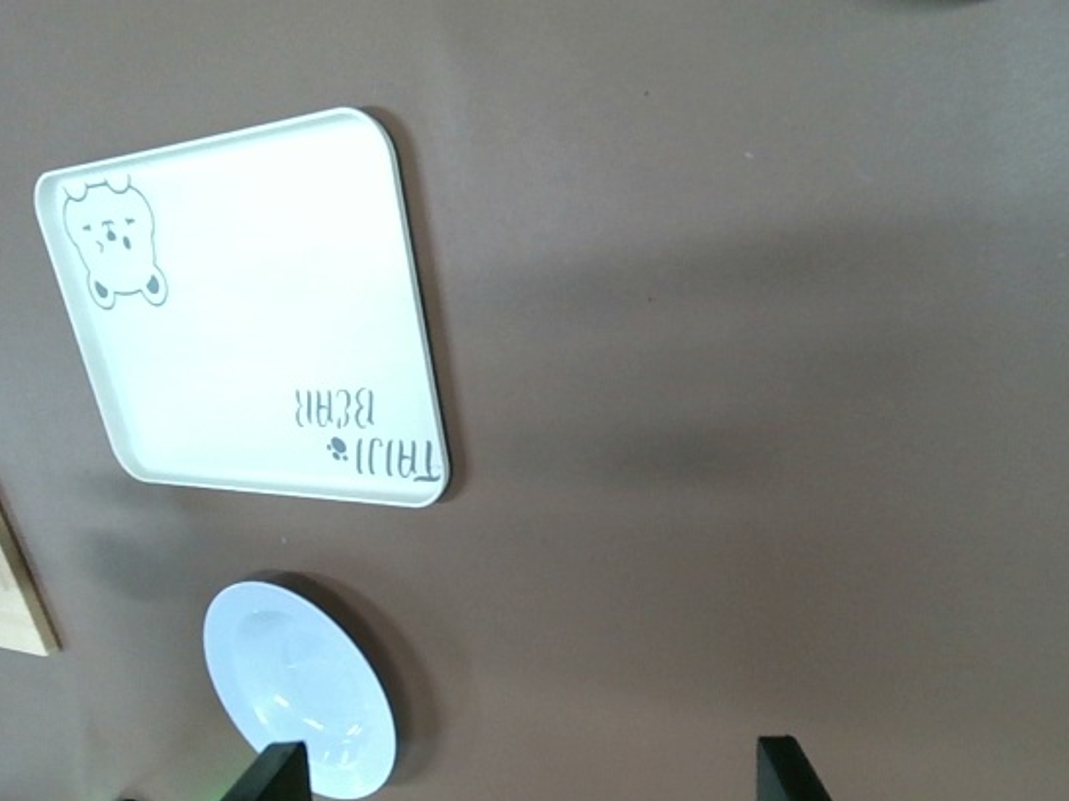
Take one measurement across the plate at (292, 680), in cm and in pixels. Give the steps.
Real span ~ 21.8 cm
Edge pixels: (222, 593), (377, 788)
Apparent span = sqrt((377 - 222)**2 + (788 - 593)**2) = 249 px
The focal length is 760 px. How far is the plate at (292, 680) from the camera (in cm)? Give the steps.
Distance = focal length * real span / apparent span = 760 * 21.8 / 249 = 66.5 cm
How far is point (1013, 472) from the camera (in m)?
0.373
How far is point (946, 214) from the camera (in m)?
0.348
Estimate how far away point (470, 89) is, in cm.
43.3
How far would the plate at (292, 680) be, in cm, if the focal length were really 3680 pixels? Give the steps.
Distance = focal length * real span / apparent span = 3680 * 21.8 / 249 = 322.2 cm
